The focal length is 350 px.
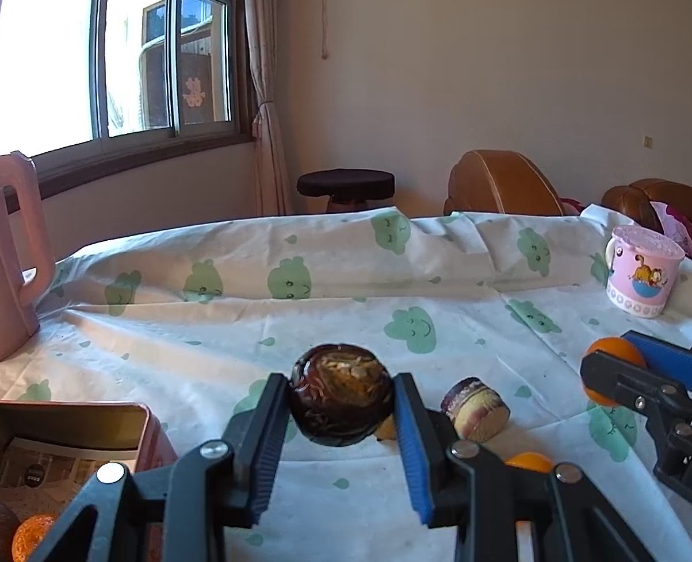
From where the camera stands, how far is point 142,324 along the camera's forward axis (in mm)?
292

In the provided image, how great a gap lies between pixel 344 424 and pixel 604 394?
109mm

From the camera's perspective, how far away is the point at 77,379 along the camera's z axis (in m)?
0.22

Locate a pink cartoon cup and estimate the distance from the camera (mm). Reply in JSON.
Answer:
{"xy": [640, 269], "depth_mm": 283}

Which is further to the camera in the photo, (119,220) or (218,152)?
(218,152)

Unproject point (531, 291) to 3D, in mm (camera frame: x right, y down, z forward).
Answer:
(207, 10, 353)

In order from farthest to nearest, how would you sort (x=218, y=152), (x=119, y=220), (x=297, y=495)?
(x=218, y=152) → (x=119, y=220) → (x=297, y=495)

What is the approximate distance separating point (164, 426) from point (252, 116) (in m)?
2.29

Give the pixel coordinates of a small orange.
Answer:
[33,536]

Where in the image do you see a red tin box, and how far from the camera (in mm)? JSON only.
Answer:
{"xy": [62, 412], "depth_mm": 145}

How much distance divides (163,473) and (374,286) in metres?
0.29

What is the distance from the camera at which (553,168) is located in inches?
82.25

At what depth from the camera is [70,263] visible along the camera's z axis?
0.34 m

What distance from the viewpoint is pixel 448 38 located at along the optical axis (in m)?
1.89

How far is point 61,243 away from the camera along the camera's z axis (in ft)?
2.98

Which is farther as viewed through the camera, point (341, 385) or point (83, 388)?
point (83, 388)

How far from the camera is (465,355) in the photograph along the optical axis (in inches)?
10.17

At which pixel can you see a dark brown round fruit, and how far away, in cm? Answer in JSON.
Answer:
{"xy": [341, 392], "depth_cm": 10.5}

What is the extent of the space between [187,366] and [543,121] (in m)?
2.56

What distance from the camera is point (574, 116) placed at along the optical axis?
6.186 feet

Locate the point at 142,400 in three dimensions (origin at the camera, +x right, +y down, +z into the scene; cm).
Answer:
(-14.6, 8.5, 21.1)
